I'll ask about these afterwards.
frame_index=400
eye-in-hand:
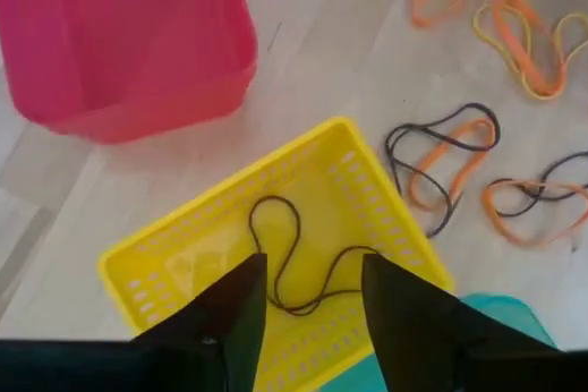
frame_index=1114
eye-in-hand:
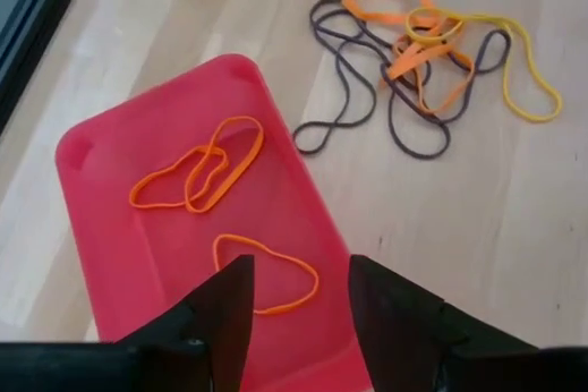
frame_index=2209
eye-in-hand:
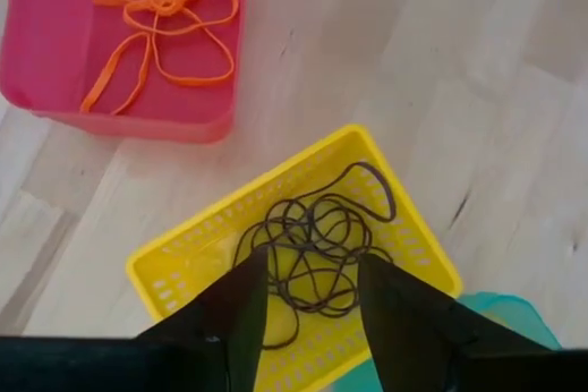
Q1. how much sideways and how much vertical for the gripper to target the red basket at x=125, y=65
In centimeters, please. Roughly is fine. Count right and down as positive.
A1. -11, -6

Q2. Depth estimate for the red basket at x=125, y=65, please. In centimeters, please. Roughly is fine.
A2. 26

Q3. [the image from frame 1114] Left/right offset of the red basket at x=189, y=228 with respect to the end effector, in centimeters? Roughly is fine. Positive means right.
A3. -7

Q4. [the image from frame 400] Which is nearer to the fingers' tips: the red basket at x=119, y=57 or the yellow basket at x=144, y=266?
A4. yellow basket

